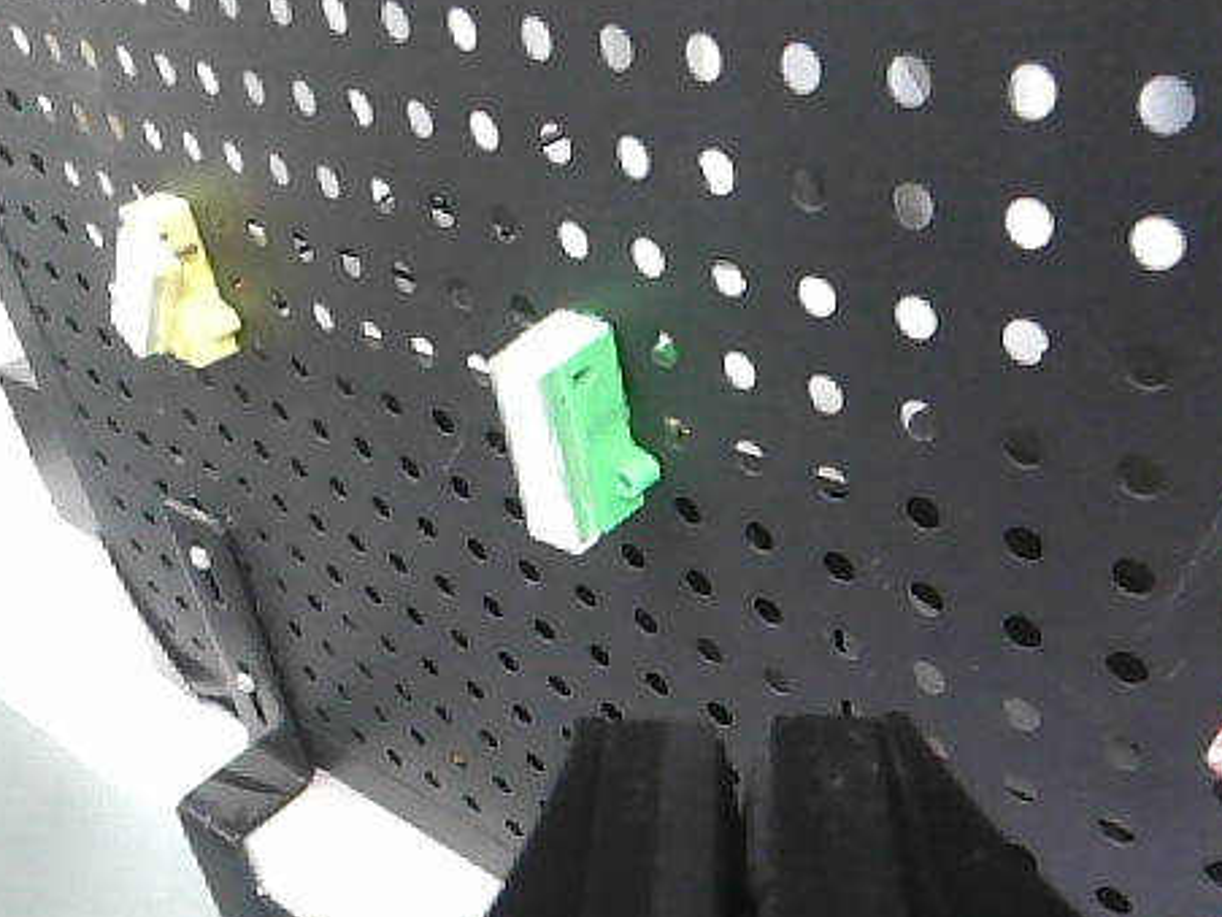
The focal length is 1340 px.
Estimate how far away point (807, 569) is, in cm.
23.4
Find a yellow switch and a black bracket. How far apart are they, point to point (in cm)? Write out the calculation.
Yellow switch: at (166, 307), depth ≈ 29.5 cm
Black bracket: at (263, 780), depth ≈ 41.4 cm
Difference across the image ≈ 13.4 cm
Depth difference = 41.4 - 29.5 = 11.9 cm
Straight-line distance = √(difference across the image² + depth difference²) = √(13.4² + 11.9²) = 17.9 cm
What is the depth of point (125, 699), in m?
0.47
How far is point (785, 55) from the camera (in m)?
0.18
